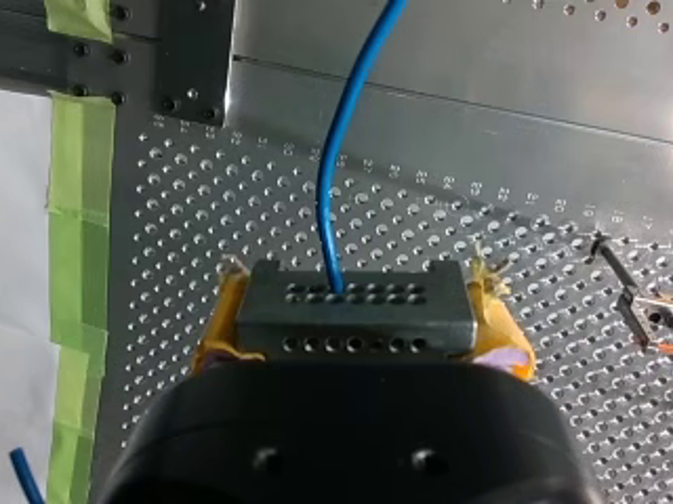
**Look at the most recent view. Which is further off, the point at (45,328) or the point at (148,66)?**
The farther one is the point at (45,328).

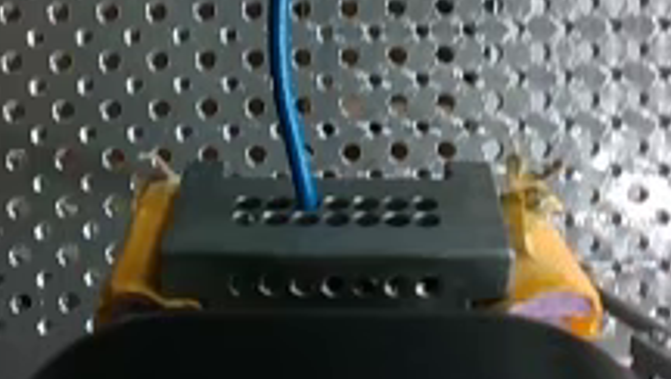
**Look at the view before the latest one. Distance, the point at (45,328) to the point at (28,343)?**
My estimate is 2.6 centimeters.

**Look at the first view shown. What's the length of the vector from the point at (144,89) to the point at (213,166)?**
Around 7.9 centimeters.

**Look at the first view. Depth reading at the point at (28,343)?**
Maybe 60.9 centimeters.

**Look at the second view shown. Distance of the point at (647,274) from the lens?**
41.1 centimeters or so.

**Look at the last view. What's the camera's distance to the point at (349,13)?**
Maybe 39.6 centimeters.

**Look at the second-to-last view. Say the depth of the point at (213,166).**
Looks like 51.4 centimeters.

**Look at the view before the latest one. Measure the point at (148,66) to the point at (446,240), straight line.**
26.8 centimeters or so.

